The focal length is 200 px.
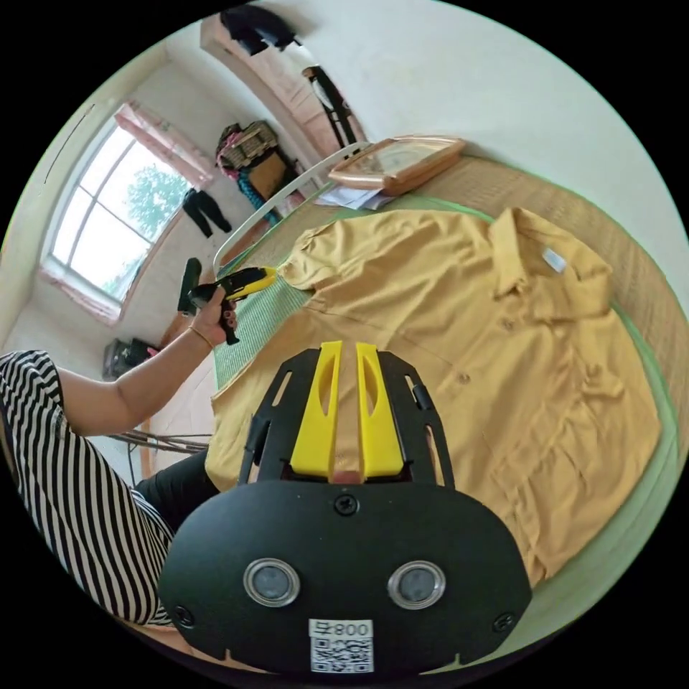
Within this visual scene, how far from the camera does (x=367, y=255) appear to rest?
38.6cm

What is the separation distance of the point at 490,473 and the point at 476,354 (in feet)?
0.505

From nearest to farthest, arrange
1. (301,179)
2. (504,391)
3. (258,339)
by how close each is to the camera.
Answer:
1. (504,391)
2. (258,339)
3. (301,179)

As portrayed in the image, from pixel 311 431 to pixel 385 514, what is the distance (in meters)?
0.038

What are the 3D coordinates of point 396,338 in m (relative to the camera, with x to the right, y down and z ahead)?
(0.072, -0.015, 0.296)

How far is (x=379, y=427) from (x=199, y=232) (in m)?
3.068

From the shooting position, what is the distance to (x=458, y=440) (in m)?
0.209

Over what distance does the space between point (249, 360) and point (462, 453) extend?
0.443 m

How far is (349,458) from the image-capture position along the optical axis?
0.260 metres

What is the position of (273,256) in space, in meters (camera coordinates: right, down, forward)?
(-0.248, -0.303, 0.598)

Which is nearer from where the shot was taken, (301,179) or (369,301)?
(369,301)

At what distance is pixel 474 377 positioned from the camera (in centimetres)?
23.0

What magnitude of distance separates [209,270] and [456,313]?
3081mm

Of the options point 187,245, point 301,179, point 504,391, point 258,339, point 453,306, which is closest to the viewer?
point 504,391

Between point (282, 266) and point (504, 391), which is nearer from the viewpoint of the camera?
point (504, 391)

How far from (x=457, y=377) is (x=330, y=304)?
252 millimetres

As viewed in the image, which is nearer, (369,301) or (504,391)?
(504,391)

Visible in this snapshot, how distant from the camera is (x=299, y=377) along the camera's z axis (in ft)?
0.295

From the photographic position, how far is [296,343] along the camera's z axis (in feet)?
1.269

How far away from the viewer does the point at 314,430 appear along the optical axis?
69 mm

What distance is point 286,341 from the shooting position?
0.396 meters

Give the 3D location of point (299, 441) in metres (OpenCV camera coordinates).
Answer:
(-0.017, 0.032, 0.065)

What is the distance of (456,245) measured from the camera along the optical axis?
1.007ft
